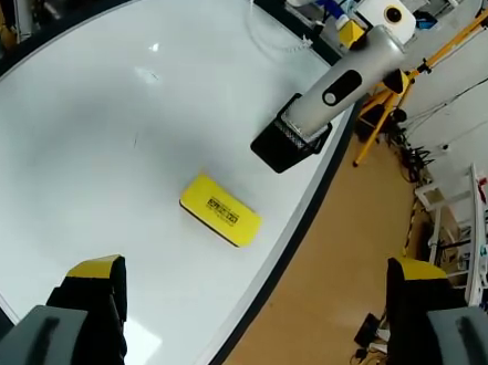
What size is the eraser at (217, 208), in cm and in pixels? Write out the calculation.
Real size ≈ 11.2 cm
Endpoints: (187, 186), (254, 236)
Size in the image = sqrt((254 - 187)^2 + (236 - 186)^2) = 84 px
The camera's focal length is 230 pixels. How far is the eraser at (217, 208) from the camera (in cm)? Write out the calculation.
Distance = focal length * real size / size in the image = 230 * 11.2 / 84 = 30.7 cm
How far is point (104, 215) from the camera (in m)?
0.248
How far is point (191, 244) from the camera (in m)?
0.287
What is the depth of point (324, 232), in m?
1.345
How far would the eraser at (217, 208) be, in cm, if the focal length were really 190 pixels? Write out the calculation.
Distance = focal length * real size / size in the image = 190 * 11.2 / 84 = 25.3 cm
